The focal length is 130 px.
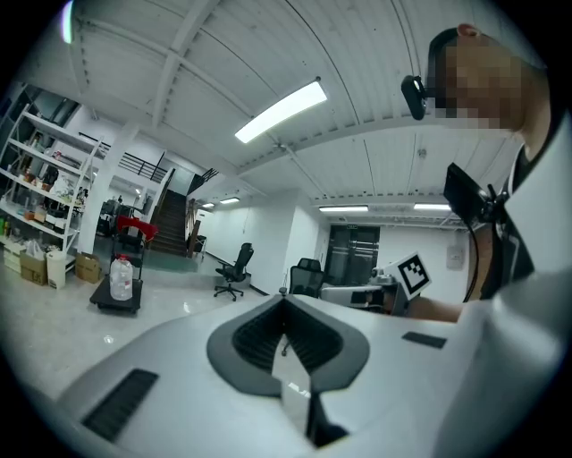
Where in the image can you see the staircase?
(170, 223)

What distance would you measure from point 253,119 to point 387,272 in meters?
1.713

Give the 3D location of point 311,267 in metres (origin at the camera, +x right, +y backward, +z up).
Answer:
(0.398, -1.855, -0.557)

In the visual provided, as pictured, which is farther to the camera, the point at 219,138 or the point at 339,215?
the point at 339,215

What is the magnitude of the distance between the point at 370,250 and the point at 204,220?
714.6 cm

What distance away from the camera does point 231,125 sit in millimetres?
1745

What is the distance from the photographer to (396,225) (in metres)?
3.745

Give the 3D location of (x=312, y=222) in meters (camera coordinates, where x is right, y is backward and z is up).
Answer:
(0.864, -3.969, 0.197)

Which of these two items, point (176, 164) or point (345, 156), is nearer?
point (345, 156)

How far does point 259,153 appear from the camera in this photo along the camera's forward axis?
92.63 inches

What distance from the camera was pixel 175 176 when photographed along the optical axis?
6935 millimetres

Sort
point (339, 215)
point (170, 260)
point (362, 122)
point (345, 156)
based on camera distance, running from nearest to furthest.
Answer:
point (362, 122) < point (345, 156) < point (170, 260) < point (339, 215)

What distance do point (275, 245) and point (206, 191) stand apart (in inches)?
134.56

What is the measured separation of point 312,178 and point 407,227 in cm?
365.7

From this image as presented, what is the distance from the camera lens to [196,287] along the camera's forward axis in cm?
243.0

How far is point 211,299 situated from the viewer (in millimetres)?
2183

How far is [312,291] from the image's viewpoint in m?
1.744

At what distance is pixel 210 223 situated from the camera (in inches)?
241.47
